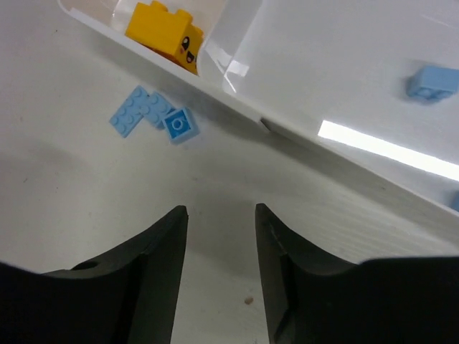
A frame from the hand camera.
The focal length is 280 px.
Query: to reach the shallow white divided plastic tray seen at x=319, y=69 do the jaws go right? (yes/no)
Result: yes
Query: am i left of the pale blue four-stud brick seen at x=434, y=84
(yes/no)
Result: yes
